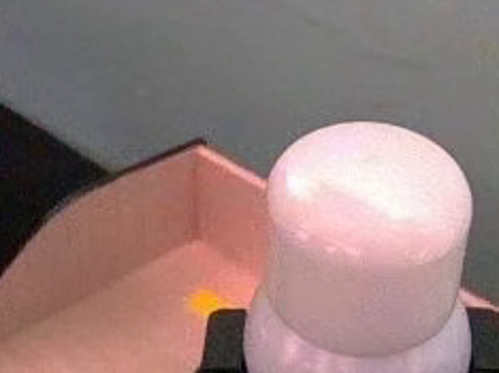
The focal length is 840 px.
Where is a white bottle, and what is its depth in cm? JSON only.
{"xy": [355, 331], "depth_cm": 13.3}
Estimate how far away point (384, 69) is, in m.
0.441
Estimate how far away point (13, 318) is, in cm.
36.2
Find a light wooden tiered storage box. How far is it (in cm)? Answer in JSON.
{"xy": [94, 320], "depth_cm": 37.6}
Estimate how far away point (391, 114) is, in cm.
44.7
